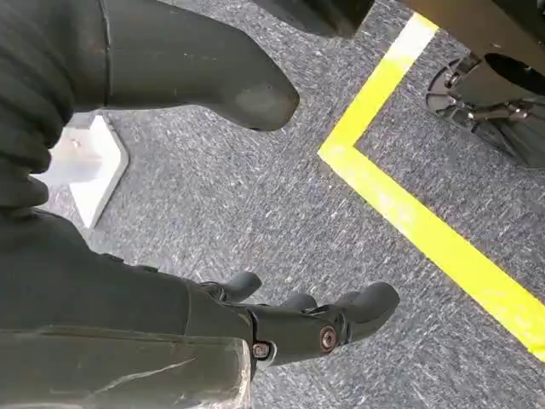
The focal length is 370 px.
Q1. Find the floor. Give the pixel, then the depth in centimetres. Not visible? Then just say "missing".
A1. (415, 308), 58.8 centimetres

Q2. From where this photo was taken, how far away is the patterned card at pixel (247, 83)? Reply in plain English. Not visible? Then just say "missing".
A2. missing

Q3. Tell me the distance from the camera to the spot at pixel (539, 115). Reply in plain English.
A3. Relative to the camera, the spot at pixel (539, 115) sits at a depth of 48.8 centimetres.

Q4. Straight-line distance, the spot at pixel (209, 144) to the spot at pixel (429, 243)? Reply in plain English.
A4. The 3D distance between the spot at pixel (209, 144) and the spot at pixel (429, 243) comes to 60.6 centimetres.

